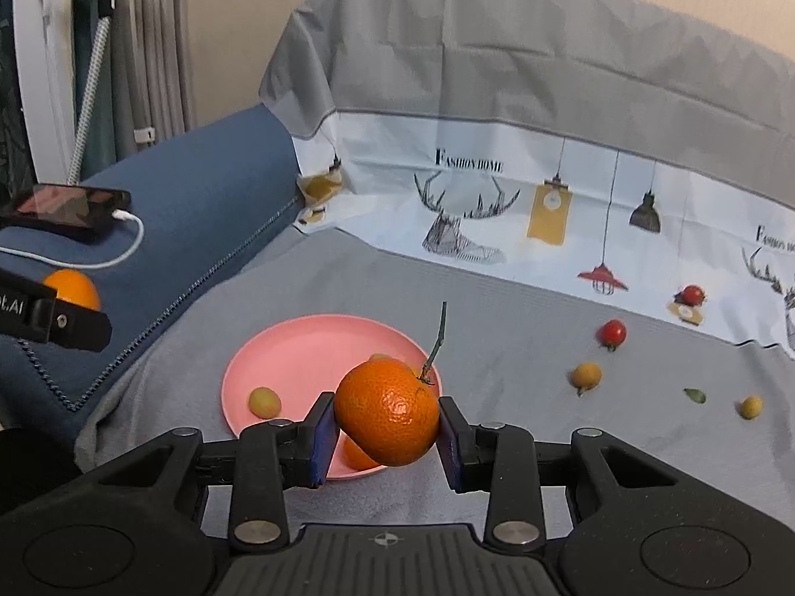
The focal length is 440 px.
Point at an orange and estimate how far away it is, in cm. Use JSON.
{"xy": [384, 407], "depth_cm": 12.3}
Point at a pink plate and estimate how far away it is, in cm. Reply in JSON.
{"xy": [302, 358], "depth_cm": 43.6}
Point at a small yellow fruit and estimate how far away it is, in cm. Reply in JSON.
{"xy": [263, 400], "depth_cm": 37.1}
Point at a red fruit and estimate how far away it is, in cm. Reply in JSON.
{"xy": [612, 336], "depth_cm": 47.5}
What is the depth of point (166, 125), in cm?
93.5
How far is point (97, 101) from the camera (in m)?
0.694
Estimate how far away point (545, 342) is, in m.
0.488
